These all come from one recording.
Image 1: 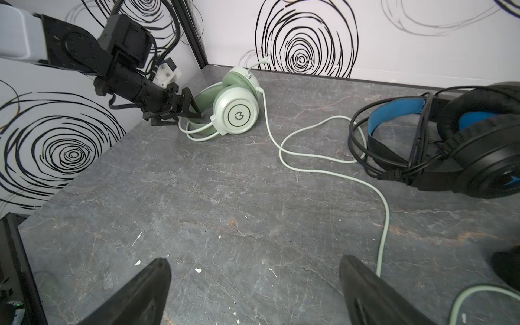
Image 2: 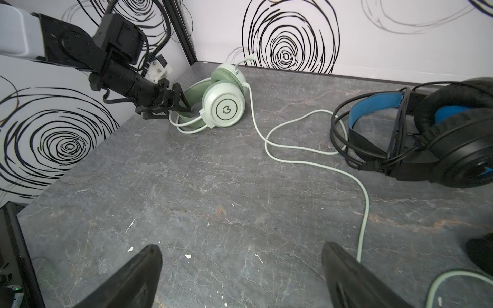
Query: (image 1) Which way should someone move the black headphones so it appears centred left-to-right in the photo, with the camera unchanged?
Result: left
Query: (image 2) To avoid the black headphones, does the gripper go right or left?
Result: left
